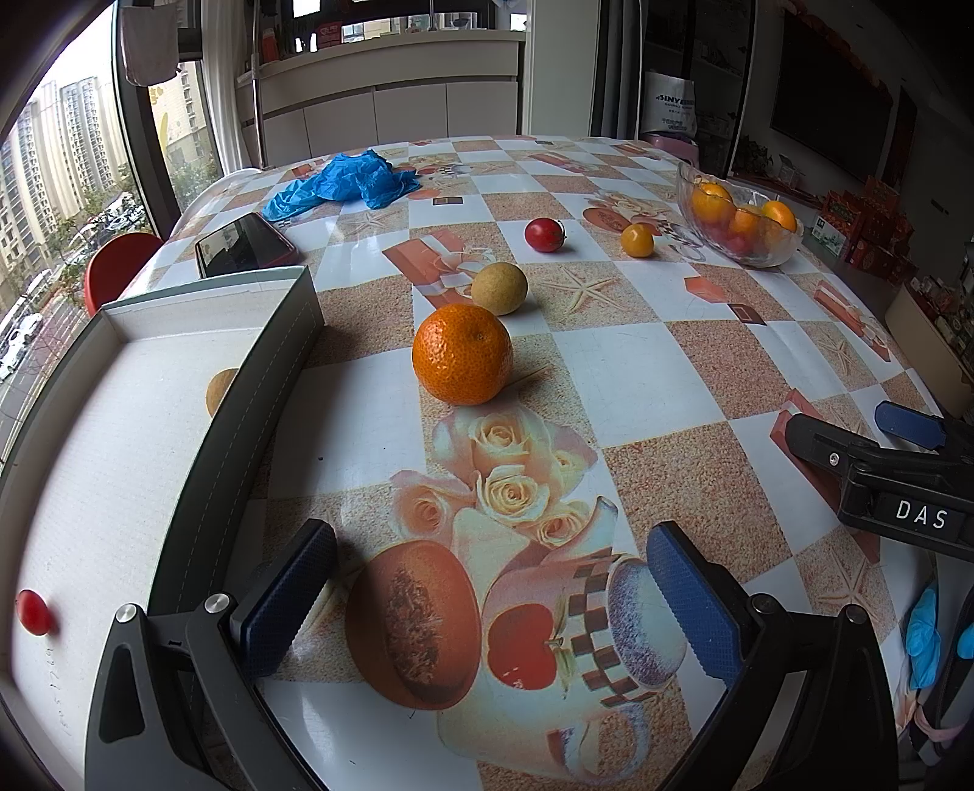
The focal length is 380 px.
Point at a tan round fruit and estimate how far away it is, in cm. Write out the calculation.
Position in the image: (498, 286)
Opposite edges: (476, 273), (523, 301)
Size in the image = √((523 - 476)² + (301 - 273)²) = 55 px
Actual size ≈ 2.6 cm
Depth = focal length × actual size / size in the image = 380 × 2.6 / 55 = 18.0 cm
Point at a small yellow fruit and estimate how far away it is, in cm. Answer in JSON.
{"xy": [637, 237], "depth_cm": 21.5}
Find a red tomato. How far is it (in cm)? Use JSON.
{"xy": [546, 234], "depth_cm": 21.1}
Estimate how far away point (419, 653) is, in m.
0.09
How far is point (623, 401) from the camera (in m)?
0.15
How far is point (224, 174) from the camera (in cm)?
103.6
